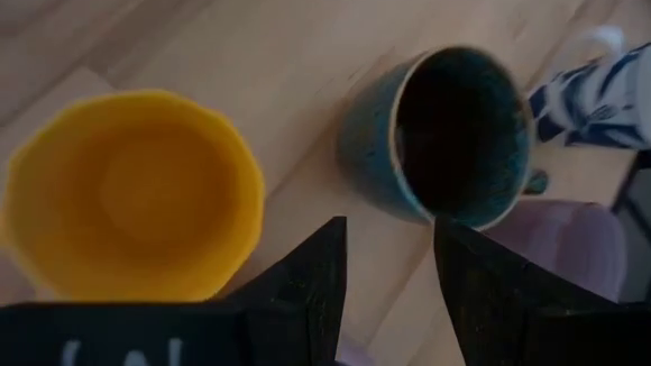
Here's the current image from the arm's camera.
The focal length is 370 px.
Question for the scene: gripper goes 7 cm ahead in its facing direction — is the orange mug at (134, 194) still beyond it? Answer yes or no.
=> Yes.
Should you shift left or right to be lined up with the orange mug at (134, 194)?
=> left
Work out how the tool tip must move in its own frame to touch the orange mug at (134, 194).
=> Left 14.7 cm; down 3.2 cm; forward 10.1 cm.
